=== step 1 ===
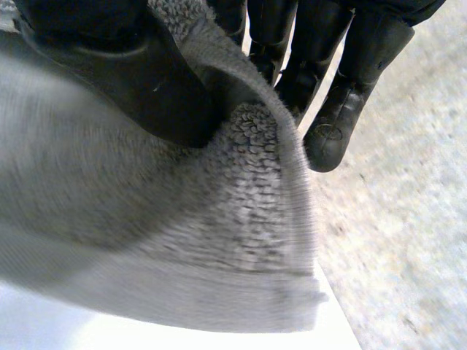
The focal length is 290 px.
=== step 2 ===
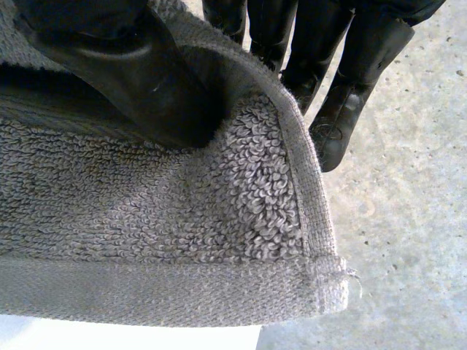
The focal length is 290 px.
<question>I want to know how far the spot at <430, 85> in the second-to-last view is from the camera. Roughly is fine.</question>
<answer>I'd say 522 mm.</answer>
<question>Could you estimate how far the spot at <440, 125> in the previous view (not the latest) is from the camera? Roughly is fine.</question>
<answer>It's roughly 513 mm from the lens.</answer>
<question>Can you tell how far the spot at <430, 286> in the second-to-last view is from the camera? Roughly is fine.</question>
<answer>514 mm, roughly.</answer>
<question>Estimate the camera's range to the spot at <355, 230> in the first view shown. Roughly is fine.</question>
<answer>The spot at <355, 230> in the first view shown sits about 586 mm away.</answer>
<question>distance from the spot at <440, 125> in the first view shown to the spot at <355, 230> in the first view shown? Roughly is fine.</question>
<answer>Roughly 247 mm.</answer>
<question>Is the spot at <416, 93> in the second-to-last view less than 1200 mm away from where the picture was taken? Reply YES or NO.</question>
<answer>YES.</answer>
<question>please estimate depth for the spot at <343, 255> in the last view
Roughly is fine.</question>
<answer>Looks like 599 mm.</answer>
